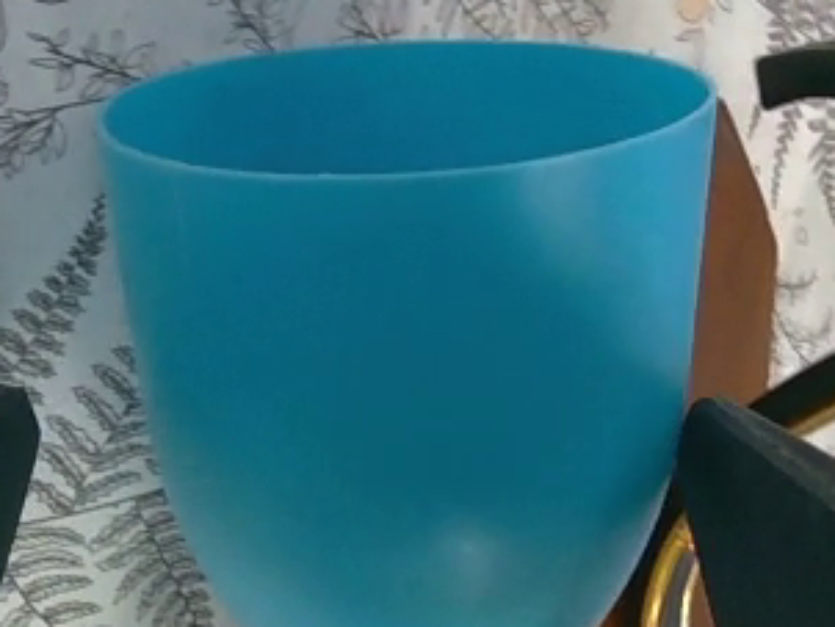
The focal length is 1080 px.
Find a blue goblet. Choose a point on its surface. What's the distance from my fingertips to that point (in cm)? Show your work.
Where the fingertips would meet: pixel (341, 414), depth ~ 14.9 cm
Blue goblet: pixel (407, 263), depth ~ 10.7 cm
Forward = object depth - fingertip depth = 10.7 - 14.9 = -4.2 cm
Right of the fingertips ~ 0.8 cm
Down from the fingertips ~ -2.0 cm
Total distance = sqrt(forward**2 + right**2 + down**2) = sqrt((-4.2)**2 + 0.8**2 + (-2.0)**2) = 4.7 cm
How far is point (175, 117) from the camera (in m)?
0.15
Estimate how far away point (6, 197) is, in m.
0.15
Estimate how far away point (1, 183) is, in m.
0.15
